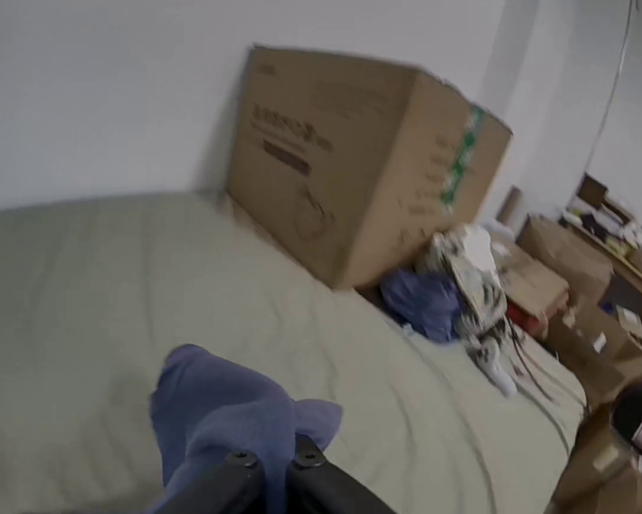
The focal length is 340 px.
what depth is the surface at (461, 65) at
Approximately 1533 millimeters.
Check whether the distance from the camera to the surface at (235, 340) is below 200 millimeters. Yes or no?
No.
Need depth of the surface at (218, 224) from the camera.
Approximately 850 millimeters.
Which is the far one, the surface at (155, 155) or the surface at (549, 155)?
The surface at (549, 155).
